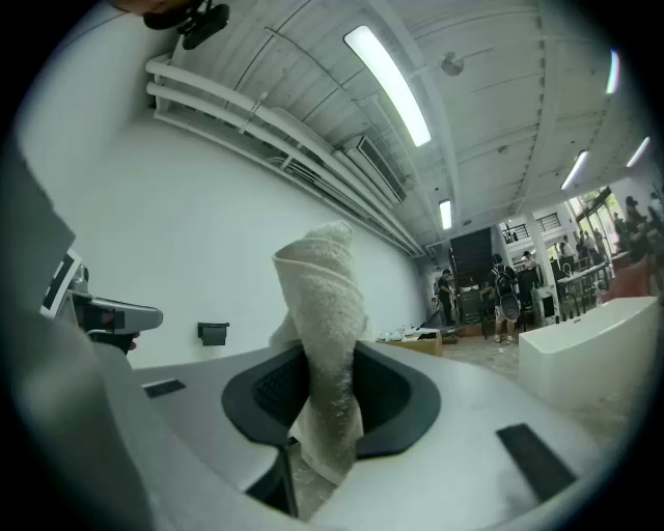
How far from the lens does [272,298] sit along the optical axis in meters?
1.23

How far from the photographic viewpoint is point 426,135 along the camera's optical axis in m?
1.18

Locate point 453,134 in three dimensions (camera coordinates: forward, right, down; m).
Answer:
(1.378, 1.571, -1.642)

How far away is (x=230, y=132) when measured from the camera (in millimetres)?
1241

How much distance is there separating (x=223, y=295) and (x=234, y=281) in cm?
13.0

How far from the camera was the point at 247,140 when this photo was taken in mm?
1397

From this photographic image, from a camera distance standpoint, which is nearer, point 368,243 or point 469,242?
point 368,243

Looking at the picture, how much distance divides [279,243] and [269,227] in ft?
0.57

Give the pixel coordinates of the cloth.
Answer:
[324, 312]

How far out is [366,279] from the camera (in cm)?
243.0

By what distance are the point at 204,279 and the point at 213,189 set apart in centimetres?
75.2

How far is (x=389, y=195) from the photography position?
226.7 cm

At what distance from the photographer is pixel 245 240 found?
118.0cm

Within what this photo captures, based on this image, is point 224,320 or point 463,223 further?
point 463,223

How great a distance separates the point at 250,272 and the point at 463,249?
5850 mm

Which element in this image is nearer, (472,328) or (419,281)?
(472,328)

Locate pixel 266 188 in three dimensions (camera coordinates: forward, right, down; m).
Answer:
(1.458, -0.685, -0.748)

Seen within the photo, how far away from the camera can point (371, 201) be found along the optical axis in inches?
85.71
